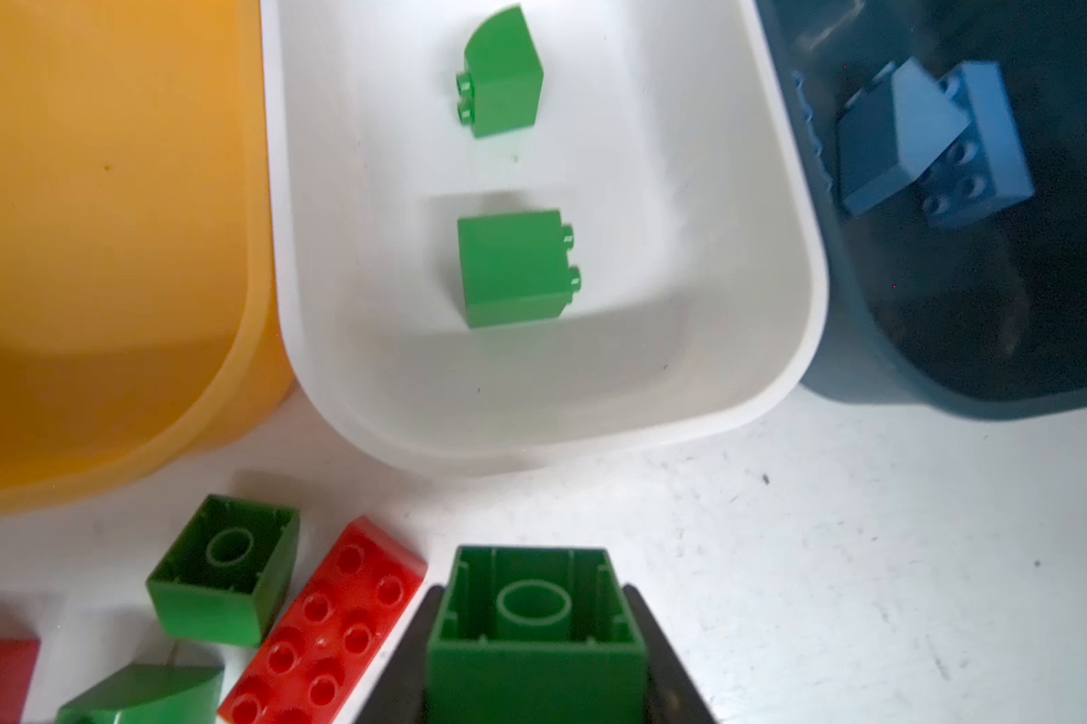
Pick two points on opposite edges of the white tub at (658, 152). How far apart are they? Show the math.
Physical size ≈ 16.3 cm
Edge pixels: (273, 211), (805, 182)
Size in the image = √((805 − 273)² + (211 − 182)²) = 533 px
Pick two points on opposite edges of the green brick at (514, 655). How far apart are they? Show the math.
Physical size ≈ 3.2 cm
Edge pixels: (427, 655), (647, 655)
Size in the image = 647 − 427 = 220 px
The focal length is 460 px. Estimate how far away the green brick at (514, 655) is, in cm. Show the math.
Depth = focal length × physical size / size in the image = 460 × 3.2 / 220 = 6.7 cm
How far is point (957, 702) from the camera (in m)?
0.189
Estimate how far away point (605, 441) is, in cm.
12.6
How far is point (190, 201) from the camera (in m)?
0.188
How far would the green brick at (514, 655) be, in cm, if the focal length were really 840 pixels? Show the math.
Depth = focal length × physical size / size in the image = 840 × 3.2 / 220 = 12.2 cm
